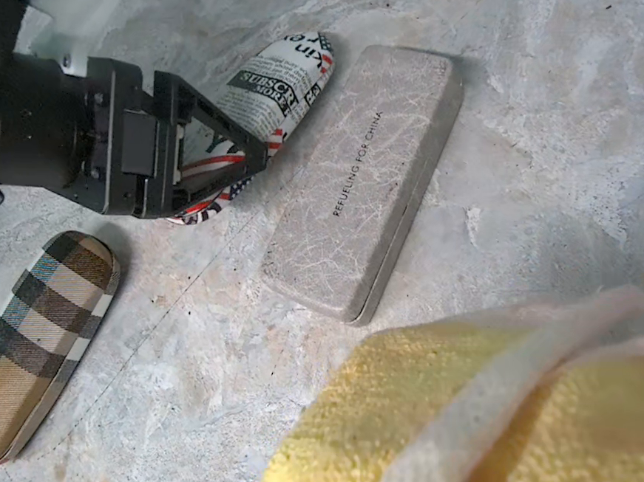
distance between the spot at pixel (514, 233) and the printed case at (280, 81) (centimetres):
18.2
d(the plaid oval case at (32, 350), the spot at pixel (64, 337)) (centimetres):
2.0
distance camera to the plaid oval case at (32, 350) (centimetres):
35.7
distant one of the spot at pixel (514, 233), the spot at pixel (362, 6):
spot at pixel (362, 6)
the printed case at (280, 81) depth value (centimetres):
35.0
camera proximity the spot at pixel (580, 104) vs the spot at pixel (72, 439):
spot at pixel (580, 104)
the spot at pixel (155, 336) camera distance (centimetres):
36.0
